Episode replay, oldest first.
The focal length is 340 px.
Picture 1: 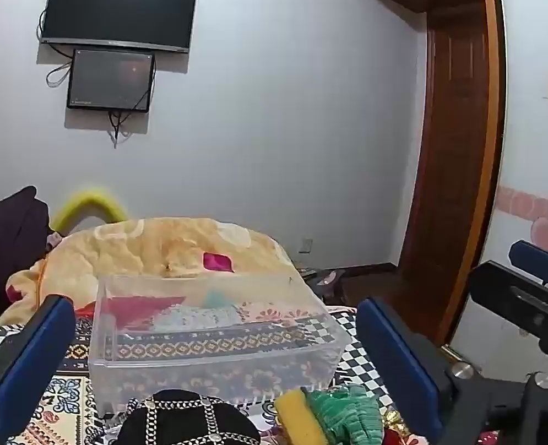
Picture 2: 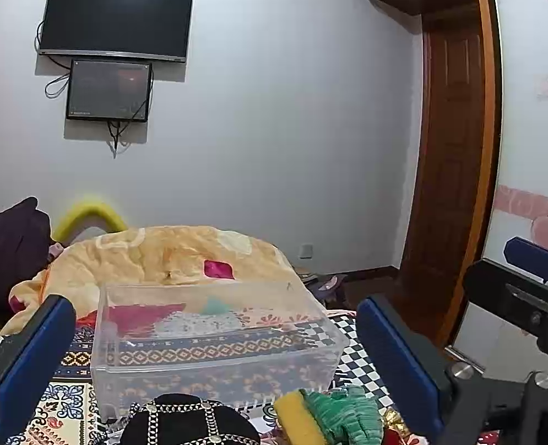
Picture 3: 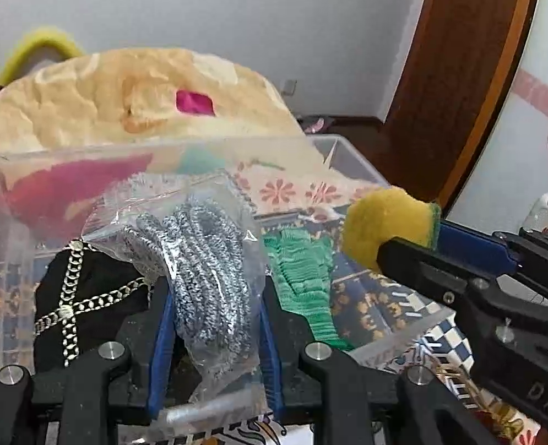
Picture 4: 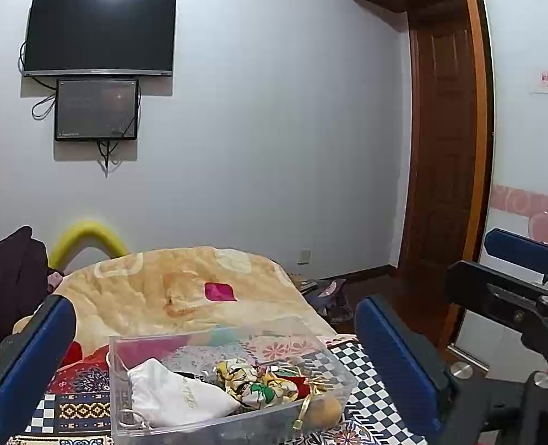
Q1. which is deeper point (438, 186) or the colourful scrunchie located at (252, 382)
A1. Point (438, 186).

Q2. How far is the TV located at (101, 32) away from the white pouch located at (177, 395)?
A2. 1.58 m.

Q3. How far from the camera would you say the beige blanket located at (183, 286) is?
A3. 0.90 m.

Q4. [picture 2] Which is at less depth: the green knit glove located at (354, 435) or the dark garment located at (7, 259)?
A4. The green knit glove.

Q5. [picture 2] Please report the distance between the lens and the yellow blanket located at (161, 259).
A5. 0.90 m.

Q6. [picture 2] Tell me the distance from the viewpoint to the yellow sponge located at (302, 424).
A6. 0.24 m.

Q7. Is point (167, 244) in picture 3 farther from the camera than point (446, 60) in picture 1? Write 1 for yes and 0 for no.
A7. 0

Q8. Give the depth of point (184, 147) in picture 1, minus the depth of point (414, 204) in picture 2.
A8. -0.79 m.

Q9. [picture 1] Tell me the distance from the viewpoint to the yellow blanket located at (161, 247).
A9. 0.90 m.

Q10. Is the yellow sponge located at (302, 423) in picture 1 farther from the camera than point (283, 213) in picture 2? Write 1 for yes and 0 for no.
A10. 0

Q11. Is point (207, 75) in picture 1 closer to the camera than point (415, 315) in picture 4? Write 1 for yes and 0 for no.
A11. 1

